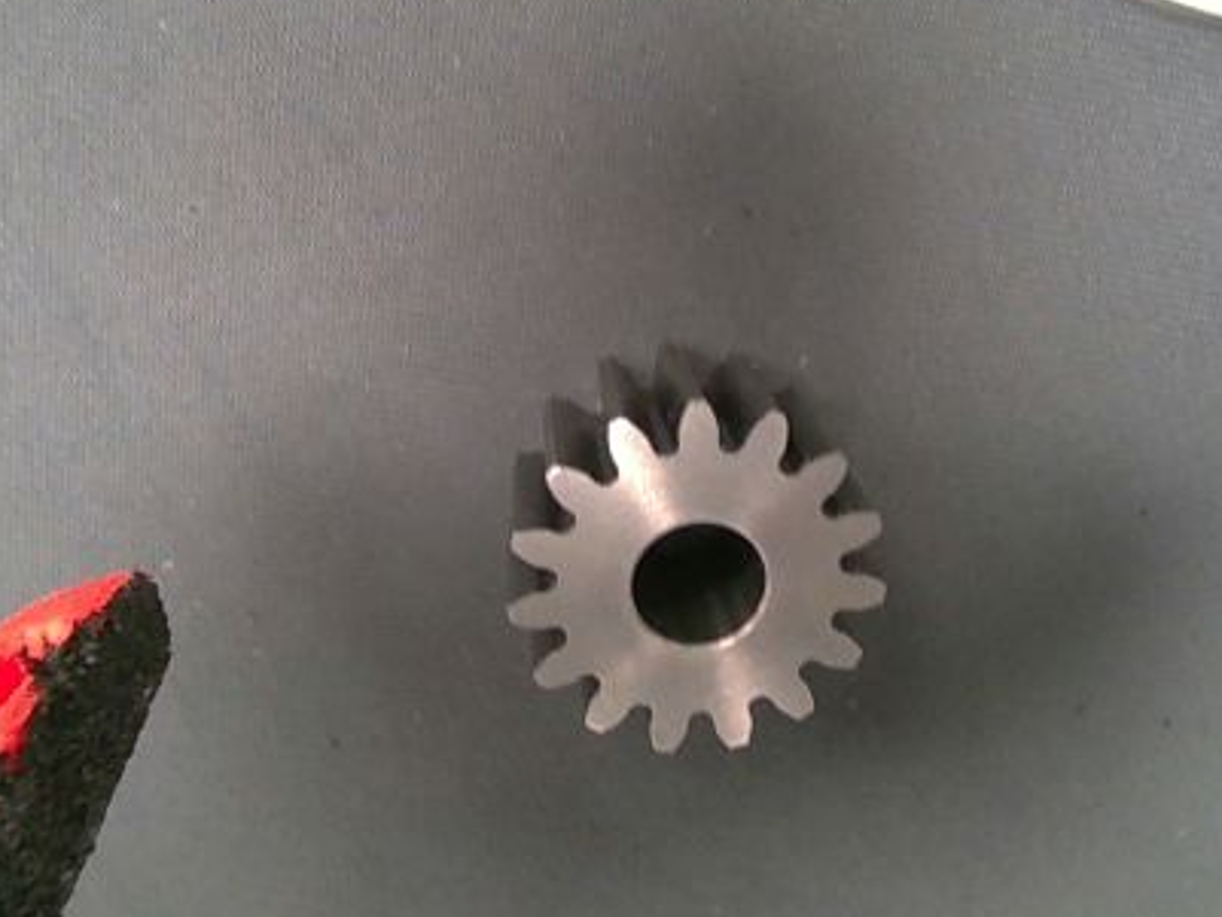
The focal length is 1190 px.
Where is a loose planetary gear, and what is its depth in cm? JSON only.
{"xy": [693, 583], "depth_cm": 13.8}
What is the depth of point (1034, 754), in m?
0.160
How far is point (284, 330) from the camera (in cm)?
13.6
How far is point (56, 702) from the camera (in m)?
0.079
